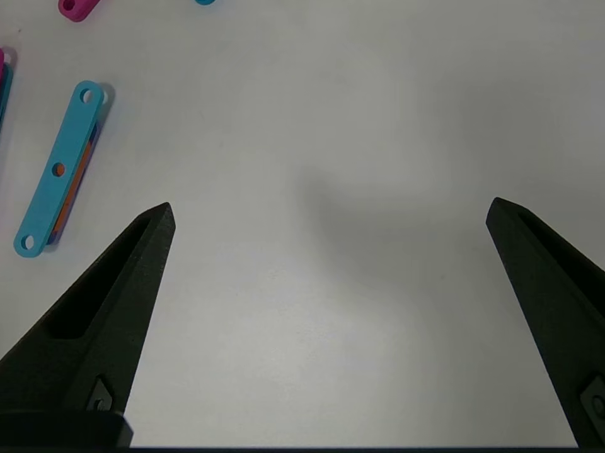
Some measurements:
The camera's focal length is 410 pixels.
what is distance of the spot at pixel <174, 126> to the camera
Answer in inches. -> About 10.1 in.
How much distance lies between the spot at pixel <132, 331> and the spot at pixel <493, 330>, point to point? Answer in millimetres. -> About 189 mm.
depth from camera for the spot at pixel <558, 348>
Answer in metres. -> About 0.091 m.
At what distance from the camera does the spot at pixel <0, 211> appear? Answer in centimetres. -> About 27.6 cm.
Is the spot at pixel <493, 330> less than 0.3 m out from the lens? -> Yep.
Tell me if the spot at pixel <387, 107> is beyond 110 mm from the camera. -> Yep.
